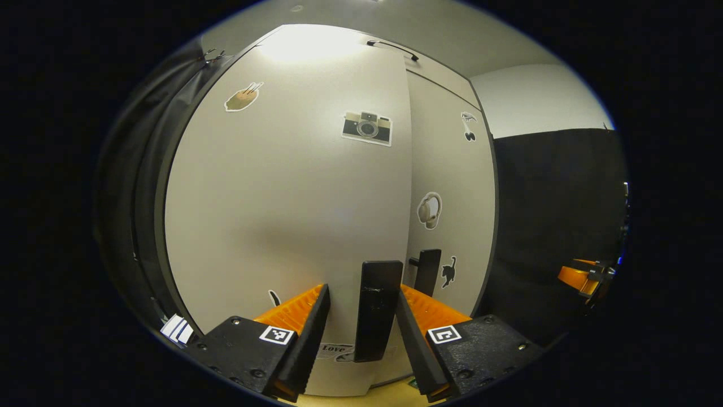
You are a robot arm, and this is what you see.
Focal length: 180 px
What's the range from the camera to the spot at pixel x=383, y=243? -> 15.5 centimetres
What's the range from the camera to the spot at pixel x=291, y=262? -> 13.7 centimetres
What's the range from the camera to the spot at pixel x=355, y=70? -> 16.4 centimetres
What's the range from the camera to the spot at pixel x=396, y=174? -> 16.3 centimetres
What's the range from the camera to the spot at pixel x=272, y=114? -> 14.0 centimetres
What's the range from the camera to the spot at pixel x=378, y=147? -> 16.1 centimetres
